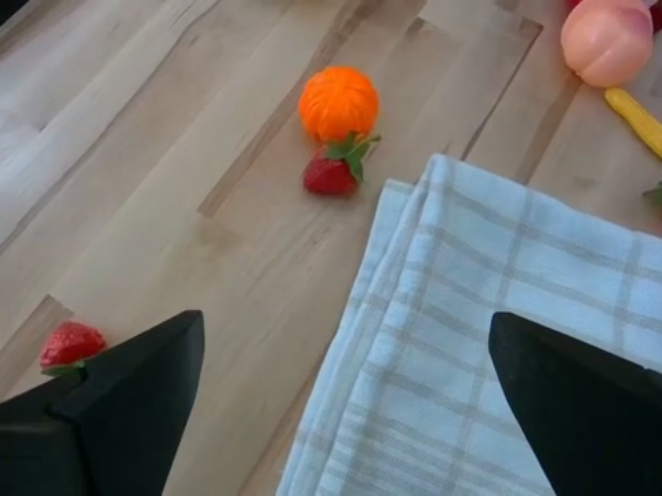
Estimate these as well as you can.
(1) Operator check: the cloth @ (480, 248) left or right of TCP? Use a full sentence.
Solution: Relative to the end effector, the cloth @ (480, 248) falls on the right.
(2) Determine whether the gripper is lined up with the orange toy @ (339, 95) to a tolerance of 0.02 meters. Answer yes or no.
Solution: No.
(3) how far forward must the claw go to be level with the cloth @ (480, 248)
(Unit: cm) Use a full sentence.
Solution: The along-axis distance from the fingertips to the cloth @ (480, 248) works out to 13.7 centimeters.
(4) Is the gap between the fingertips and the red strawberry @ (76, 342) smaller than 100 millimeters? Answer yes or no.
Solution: No.
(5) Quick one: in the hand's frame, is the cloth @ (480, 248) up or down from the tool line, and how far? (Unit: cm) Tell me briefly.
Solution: Move 2.7 centimeters down.
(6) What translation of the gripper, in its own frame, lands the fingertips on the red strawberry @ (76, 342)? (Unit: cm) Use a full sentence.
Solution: It's 13.8 centimeters to the left, 7.4 centimeters down and 11.5 centimeters forward.
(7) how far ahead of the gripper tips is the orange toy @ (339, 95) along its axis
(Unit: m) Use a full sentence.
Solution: Along the tool axis, the orange toy @ (339, 95) sits beyond the tool tip by 0.201 meters.
